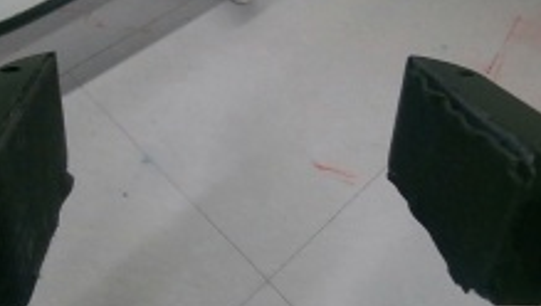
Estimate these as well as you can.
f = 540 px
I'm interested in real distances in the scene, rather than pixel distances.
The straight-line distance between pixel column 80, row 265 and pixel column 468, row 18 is 0.173 meters.
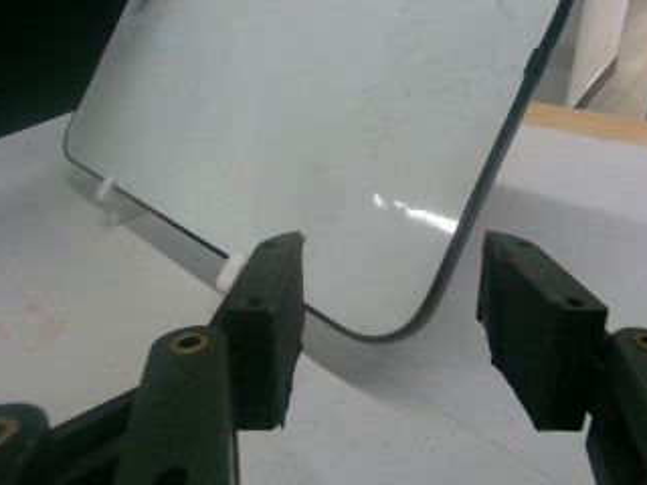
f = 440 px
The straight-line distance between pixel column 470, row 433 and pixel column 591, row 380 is 0.137 meters.
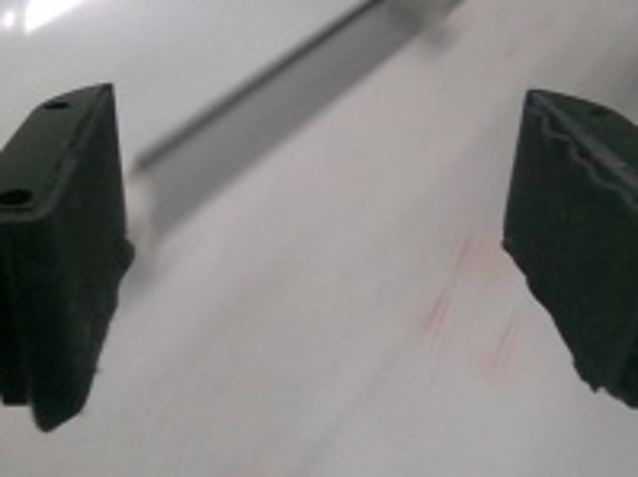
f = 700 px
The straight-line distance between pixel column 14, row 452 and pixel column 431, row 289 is 0.134 meters.
